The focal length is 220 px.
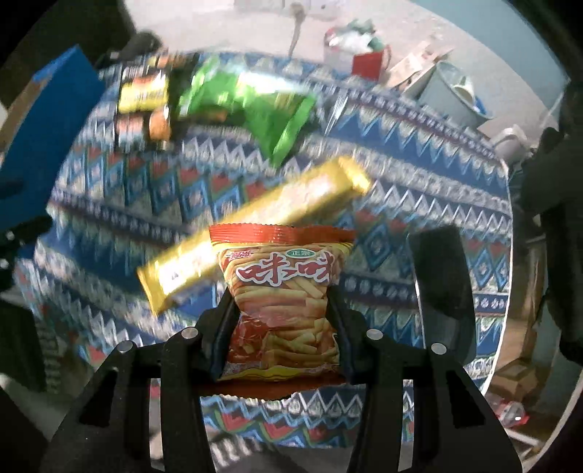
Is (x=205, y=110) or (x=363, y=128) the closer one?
(x=205, y=110)

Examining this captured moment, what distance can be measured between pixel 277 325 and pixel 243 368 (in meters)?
0.023

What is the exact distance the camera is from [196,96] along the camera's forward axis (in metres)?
0.174

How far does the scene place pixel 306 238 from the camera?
12.0cm

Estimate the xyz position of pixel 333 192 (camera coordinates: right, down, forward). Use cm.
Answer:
(4.2, -3.5, 17.9)

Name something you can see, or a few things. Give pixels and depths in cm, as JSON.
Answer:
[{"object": "orange snack bag", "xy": [282, 295], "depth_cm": 9.6}]

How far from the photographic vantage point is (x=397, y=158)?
0.217 metres

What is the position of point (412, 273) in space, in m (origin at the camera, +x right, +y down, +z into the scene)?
(0.130, 0.037, 0.196)

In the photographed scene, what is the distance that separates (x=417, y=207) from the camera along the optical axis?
20.9 cm

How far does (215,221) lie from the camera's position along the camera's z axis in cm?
20.3

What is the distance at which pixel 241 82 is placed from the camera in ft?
0.527

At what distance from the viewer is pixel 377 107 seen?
213mm

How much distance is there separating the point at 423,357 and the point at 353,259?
0.139 meters

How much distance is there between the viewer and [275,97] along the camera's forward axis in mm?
169

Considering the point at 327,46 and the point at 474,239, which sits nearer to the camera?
the point at 474,239

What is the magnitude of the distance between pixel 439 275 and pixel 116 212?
1.127ft

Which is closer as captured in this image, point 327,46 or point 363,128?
point 363,128

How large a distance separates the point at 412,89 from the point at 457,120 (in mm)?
181
